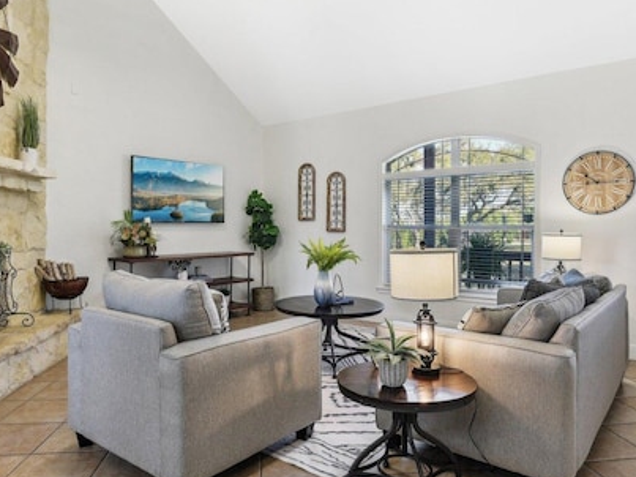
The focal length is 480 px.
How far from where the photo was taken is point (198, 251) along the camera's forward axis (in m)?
6.13

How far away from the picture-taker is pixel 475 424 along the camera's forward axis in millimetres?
2265

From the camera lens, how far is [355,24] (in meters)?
4.92

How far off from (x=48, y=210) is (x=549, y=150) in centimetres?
489

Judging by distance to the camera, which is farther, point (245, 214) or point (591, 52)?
point (245, 214)

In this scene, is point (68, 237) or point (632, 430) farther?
point (68, 237)

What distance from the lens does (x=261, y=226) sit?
6.63m

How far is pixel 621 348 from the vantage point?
3.34 metres

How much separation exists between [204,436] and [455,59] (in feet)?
14.1

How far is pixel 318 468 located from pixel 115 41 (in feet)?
15.9

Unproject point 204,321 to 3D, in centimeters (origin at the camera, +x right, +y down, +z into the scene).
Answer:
(-51, 37, 222)

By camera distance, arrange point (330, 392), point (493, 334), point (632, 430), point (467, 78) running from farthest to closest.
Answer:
point (467, 78) > point (330, 392) > point (632, 430) > point (493, 334)

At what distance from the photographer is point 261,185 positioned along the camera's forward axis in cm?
704

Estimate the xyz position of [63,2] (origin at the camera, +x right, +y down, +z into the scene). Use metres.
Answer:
(-2.51, -2.34, 4.78)

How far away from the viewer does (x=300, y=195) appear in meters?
6.64

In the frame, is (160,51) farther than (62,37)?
Yes

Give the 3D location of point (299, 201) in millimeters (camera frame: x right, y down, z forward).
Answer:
(-257, -515, 6658)

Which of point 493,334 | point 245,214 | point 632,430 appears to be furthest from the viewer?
point 245,214

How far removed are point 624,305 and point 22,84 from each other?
5.24m

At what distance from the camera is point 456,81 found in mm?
5165

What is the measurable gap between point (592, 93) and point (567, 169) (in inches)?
28.4

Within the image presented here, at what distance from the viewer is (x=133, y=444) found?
88.0 inches

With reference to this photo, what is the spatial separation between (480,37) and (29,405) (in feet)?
15.6
